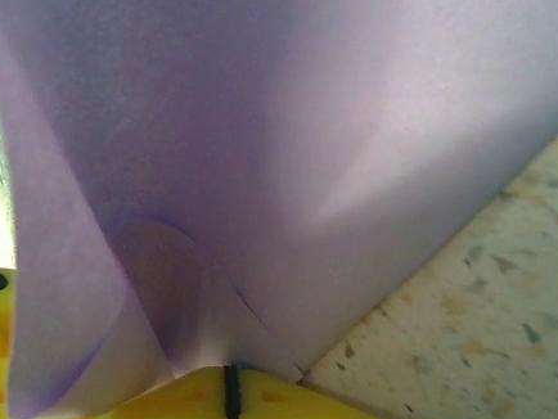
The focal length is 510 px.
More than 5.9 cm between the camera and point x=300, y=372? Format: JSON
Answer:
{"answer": true}
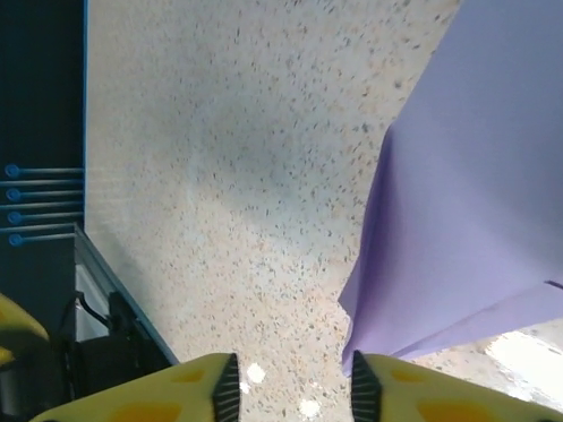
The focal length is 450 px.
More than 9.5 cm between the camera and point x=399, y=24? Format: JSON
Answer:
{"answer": true}
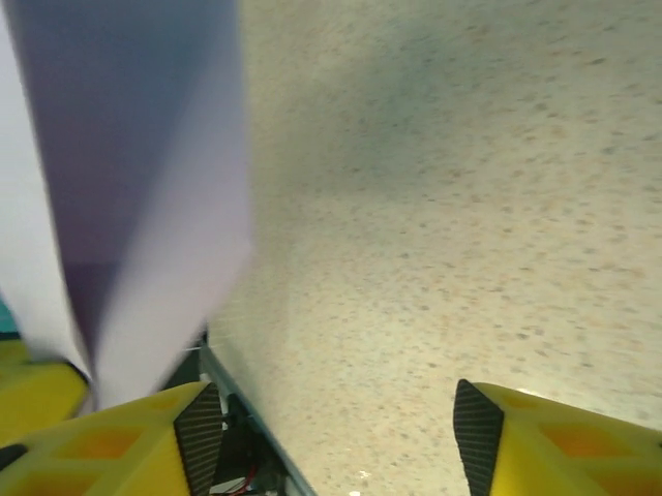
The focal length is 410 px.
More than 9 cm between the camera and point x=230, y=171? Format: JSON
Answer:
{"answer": true}
